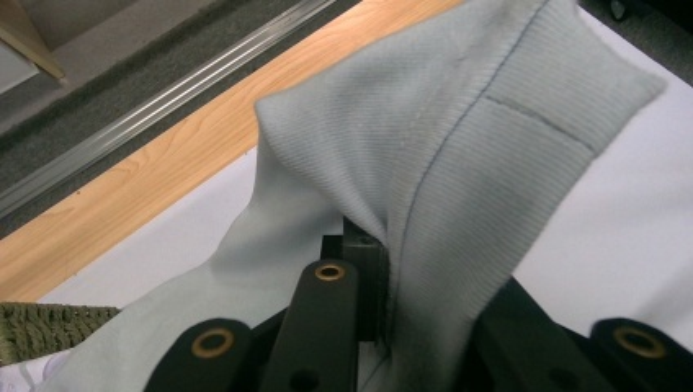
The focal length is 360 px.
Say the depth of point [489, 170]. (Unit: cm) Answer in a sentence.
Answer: Point [489, 170] sits 6.3 centimeters from the camera.
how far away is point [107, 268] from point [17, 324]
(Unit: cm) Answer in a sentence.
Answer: Point [17, 324] and point [107, 268] are 11.4 centimeters apart.
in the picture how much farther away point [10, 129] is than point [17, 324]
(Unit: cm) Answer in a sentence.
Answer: The depth of point [10, 129] minus the depth of point [17, 324] comes out to 87.1 centimeters.
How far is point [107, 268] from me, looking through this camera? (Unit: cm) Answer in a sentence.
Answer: The distance from the camera to point [107, 268] is 33.4 centimeters.
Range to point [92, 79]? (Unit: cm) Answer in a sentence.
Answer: Point [92, 79] has a depth from the camera of 113.6 centimeters.
